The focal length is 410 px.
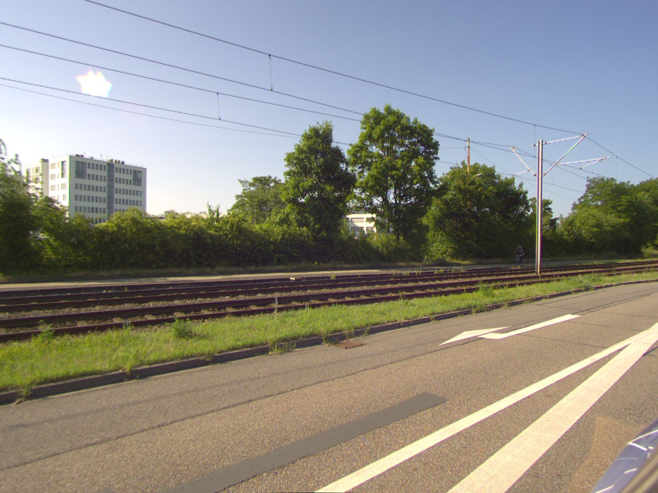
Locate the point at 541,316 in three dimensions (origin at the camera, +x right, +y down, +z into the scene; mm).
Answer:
(4607, 1467, 9050)

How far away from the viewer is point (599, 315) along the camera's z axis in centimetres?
922

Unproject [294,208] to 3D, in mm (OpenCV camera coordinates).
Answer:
(-2305, -2375, 26749)

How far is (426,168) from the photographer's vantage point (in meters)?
29.7

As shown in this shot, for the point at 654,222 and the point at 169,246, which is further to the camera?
the point at 654,222

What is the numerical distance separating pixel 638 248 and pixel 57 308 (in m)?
82.3

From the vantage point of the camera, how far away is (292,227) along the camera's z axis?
84.2 ft

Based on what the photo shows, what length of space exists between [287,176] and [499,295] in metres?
17.3

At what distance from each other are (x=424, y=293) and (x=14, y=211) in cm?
1662

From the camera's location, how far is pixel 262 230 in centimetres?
2510

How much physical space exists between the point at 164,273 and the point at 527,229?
126 ft

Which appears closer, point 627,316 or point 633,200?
point 627,316

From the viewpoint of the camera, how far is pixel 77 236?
60.9 ft

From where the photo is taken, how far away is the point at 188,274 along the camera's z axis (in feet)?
66.0

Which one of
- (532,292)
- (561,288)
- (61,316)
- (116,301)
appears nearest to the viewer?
(61,316)

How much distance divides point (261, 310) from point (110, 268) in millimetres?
12563

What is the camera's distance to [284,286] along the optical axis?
15.6m

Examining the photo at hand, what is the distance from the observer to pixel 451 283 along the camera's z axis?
1651 centimetres

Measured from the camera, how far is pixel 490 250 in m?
39.3

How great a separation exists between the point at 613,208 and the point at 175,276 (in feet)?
214

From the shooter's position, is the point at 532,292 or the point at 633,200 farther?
the point at 633,200

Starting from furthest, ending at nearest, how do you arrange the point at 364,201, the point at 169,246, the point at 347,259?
the point at 364,201, the point at 347,259, the point at 169,246

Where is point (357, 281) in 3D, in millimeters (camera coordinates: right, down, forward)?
(1129, 1330, 16067)
